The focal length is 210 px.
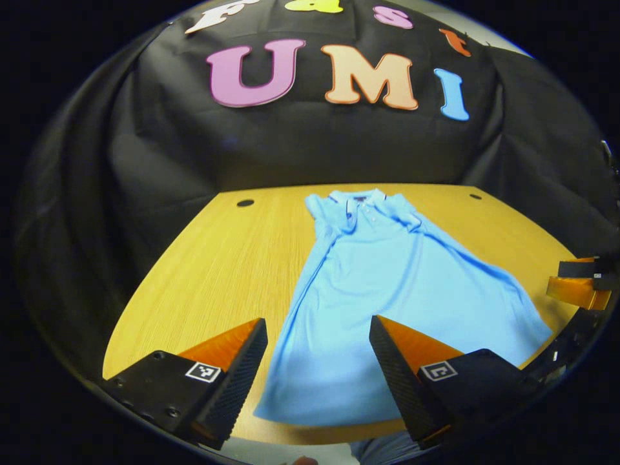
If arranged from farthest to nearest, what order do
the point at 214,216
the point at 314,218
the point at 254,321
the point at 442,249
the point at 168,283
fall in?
the point at 214,216 > the point at 314,218 > the point at 442,249 > the point at 168,283 > the point at 254,321

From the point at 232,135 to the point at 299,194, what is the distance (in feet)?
0.980

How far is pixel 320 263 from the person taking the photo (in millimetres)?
322

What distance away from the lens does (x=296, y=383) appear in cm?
16.0

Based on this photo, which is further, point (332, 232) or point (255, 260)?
point (332, 232)

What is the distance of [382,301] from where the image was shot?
0.252 meters

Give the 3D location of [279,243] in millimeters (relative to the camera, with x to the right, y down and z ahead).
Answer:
(-59, 23, 393)

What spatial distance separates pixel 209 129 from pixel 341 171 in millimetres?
454

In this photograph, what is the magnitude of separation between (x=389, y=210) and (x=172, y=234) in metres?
0.731

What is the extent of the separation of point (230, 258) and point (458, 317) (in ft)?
1.266

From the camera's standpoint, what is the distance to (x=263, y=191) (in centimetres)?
64.9

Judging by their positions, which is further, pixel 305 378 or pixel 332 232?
pixel 332 232

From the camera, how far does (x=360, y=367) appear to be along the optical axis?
0.172 meters

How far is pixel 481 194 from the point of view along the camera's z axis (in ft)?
2.002

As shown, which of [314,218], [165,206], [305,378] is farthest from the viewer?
[165,206]

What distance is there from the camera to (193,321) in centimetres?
22.9

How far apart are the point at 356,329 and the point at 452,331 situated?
129mm

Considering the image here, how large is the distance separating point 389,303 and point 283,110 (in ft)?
1.981

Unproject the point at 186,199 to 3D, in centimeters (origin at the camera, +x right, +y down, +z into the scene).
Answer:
(-43.2, -13.1, 62.4)

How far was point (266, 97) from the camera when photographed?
0.470m

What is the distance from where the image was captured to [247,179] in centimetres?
64.1

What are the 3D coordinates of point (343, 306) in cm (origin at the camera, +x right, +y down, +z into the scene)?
(4.3, 11.0, 25.2)

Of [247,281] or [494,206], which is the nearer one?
[247,281]
